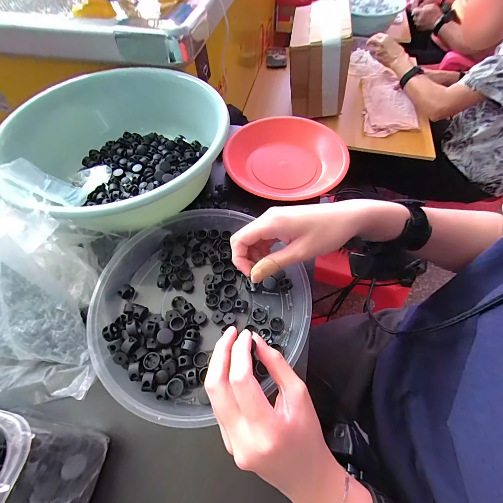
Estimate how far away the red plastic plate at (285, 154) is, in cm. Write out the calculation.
Edge pixels: (222, 158), (349, 158)
Actual size: about 20.5 cm
Size in pixels = 349 - 222 = 127 px
Focal length: about 260 px
Depth = focal length * actual size / size in pixels = 260 * 20.5 / 127 = 42.0 cm
